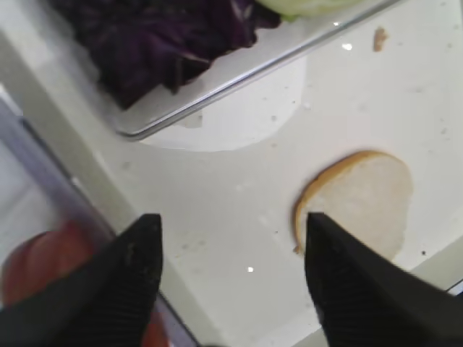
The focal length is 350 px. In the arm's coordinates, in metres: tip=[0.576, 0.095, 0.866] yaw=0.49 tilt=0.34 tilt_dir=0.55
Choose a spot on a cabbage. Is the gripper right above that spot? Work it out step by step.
Cabbage: at (160, 43)
Spot straight below the gripper: (184, 161)
Offset right in the picture ≈ -0.013 m
Offset up in the picture ≈ 0.061 m
Picture right, in the arm's axes = (cos(yaw), sin(yaw)) = (cos(0.49), sin(0.49)) = (0.882, 0.471)
Picture up, in the arm's axes = (-sin(yaw), cos(yaw)) = (-0.471, 0.882)
Move = offset right * picture right + offset up * picture up = -0.013 * (0.882, 0.471) + 0.061 * (-0.471, 0.882) = (-0.040, 0.048) m
Goal = tip + move = (0.576, 0.095) + (-0.040, 0.048) = (0.536, 0.143) m
Distance to move = sqrt((-0.040)^2 + 0.048^2) = 0.062 m
Lined up (within 0.02 m)? 0.062 >= 0.02, so no
